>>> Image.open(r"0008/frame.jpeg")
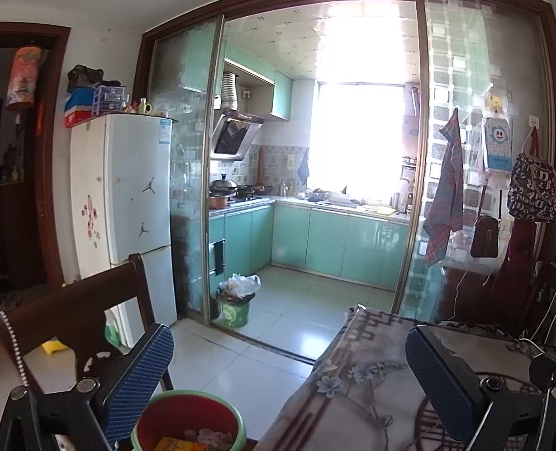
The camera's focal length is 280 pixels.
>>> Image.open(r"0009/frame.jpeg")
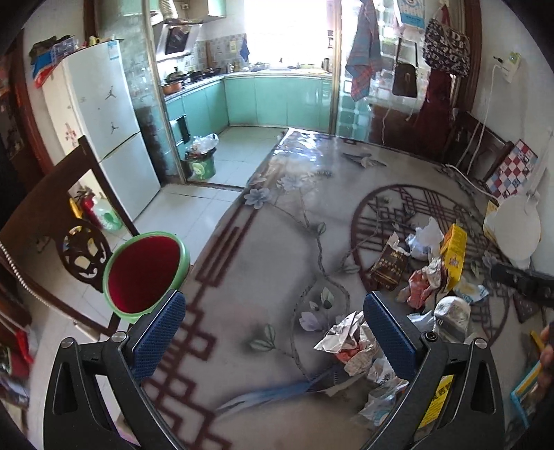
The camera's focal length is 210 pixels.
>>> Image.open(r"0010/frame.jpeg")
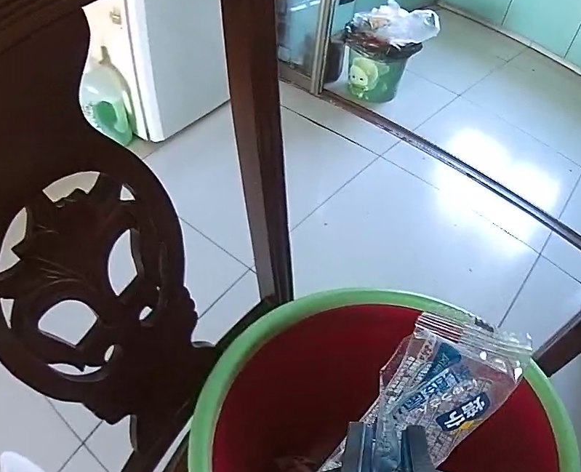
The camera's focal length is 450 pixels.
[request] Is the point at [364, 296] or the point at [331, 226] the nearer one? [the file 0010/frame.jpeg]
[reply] The point at [364, 296].
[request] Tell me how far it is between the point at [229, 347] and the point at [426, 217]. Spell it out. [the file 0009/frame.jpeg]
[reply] Forty-five centimetres.
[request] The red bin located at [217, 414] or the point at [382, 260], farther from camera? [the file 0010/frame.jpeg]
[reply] The point at [382, 260].
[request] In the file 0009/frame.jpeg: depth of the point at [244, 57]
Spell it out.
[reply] Two hundred thirty centimetres.
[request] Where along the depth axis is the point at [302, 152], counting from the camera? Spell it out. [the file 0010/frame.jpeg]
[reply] One hundred forty-two centimetres.
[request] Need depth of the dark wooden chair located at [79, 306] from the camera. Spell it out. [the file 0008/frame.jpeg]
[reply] Forty-seven centimetres.
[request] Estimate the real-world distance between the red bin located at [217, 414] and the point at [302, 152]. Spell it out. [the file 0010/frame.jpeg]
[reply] One hundred twenty-three centimetres.
